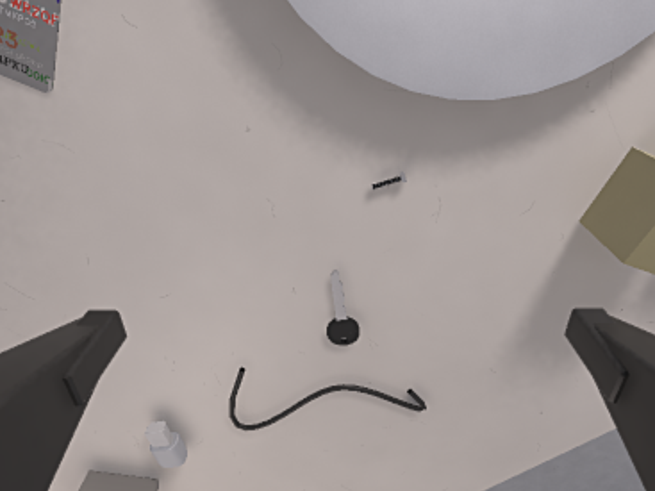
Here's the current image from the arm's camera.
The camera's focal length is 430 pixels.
Q1. Is the plug seen at x=166, y=445 at less than 20 cm from the camera?
Options: Yes | No
A1. No

Q2. The key seen at x=341, y=320 is how far from the camera?
Options: 23.9 cm | 67.5 cm | 40.2 cm | 113.5 cm
A2. 23.9 cm

Q3. What's nearer the camera in this picture, the bolt seen at x=389, y=181 or point x=295, y=288?
Options: point x=295, y=288 | the bolt seen at x=389, y=181
A3. the bolt seen at x=389, y=181

